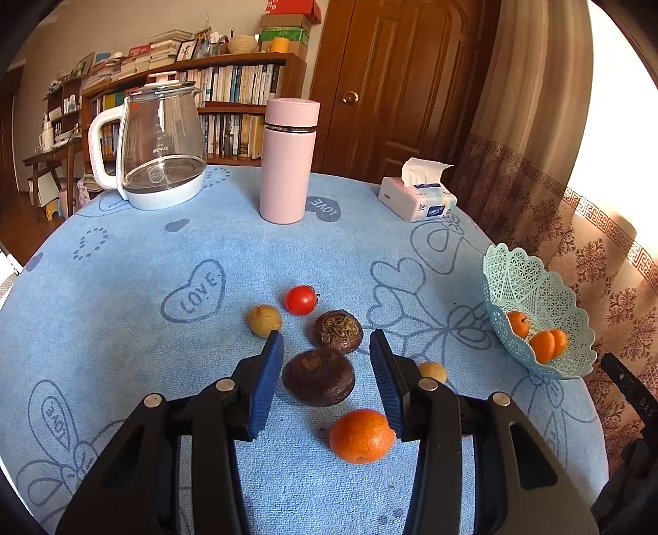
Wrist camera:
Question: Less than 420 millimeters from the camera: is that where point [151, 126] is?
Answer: yes

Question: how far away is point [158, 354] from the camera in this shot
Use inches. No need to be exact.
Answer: Roughly 6 inches.

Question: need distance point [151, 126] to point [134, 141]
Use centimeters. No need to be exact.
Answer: 4 centimeters or so.

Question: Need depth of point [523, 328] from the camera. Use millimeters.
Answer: 210 millimeters from the camera.

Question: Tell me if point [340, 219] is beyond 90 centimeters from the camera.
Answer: no

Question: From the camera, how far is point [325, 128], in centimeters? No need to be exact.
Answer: Roughly 113 centimeters.

